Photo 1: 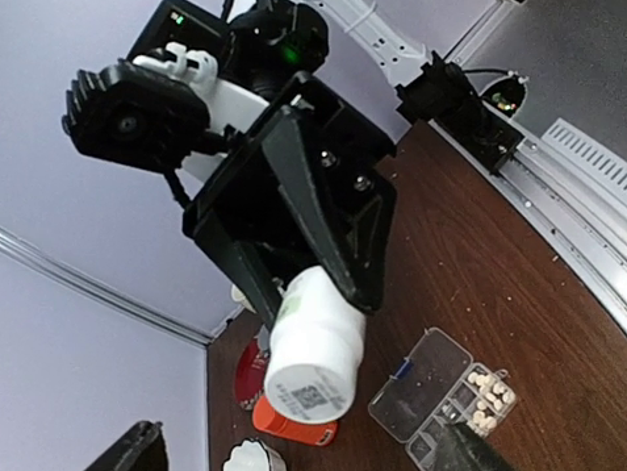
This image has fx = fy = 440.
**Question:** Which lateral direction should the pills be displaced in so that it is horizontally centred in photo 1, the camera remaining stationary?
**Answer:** left

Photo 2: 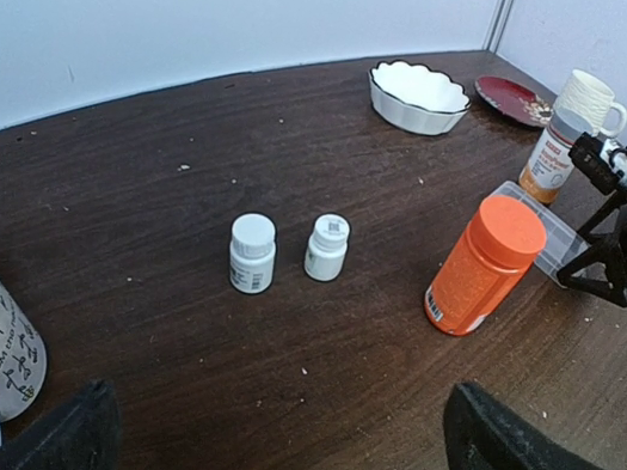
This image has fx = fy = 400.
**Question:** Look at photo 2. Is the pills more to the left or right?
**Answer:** left

